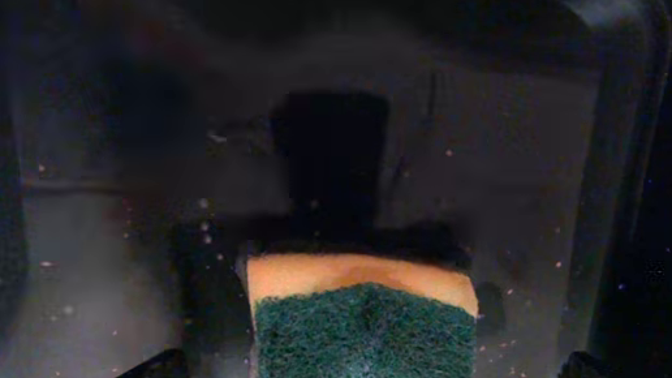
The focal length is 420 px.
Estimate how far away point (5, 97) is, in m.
0.096
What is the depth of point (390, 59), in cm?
10.4
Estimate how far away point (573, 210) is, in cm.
11.7
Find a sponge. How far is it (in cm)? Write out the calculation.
Position in the image: (365, 346)
Opposite edges: (258, 370), (470, 370)
Apparent size = 470 − 258 = 212 px
True size ≈ 4.6 cm
Depth = focal length × true size / apparent size = 420 × 4.6 / 212 = 9.1 cm
